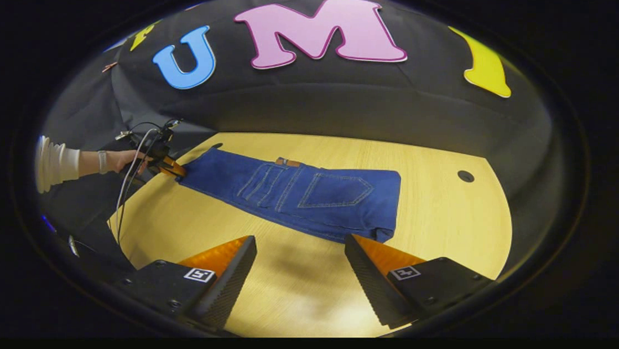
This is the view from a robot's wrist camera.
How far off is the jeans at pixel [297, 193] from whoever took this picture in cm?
34.5 centimetres.
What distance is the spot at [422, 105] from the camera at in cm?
30.5 centimetres.
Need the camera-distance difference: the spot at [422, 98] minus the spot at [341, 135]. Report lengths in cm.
-22.7 centimetres.
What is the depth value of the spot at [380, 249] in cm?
10.9 centimetres.
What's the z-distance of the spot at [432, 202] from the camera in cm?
28.6 centimetres.
